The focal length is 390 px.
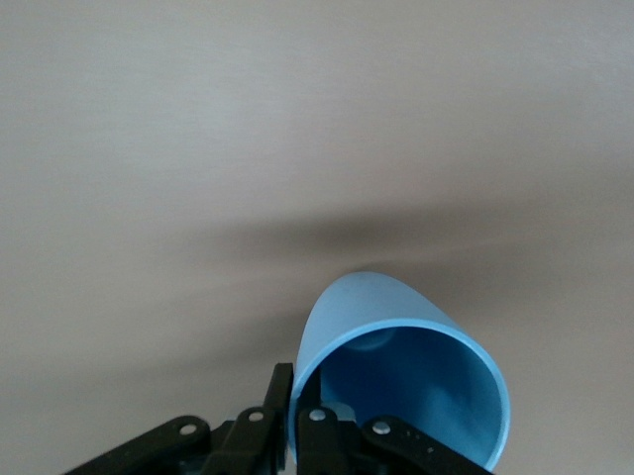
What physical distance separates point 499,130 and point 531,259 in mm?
106

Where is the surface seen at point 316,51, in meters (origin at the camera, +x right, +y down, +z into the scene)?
(-0.002, -0.127, 0.255)

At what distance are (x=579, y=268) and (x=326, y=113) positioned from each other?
24.0 centimetres

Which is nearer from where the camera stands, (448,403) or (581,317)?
(448,403)

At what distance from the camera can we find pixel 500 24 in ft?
0.858

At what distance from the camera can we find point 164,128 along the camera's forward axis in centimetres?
25.7

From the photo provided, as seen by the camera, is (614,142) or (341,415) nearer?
(341,415)

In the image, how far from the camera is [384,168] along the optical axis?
0.910 ft

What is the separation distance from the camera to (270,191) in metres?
0.274

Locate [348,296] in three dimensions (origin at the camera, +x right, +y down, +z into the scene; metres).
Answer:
(0.014, 0.026, 0.186)

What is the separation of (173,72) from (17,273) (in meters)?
0.179

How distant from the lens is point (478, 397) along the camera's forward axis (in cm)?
15.1

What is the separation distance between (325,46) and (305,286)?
0.170 meters

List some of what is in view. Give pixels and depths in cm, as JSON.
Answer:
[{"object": "cup", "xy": [396, 371], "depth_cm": 21.5}]

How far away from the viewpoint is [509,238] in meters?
0.299

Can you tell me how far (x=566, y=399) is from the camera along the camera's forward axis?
343mm

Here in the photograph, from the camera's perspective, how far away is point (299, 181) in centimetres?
27.4

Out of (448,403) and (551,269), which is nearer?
(448,403)
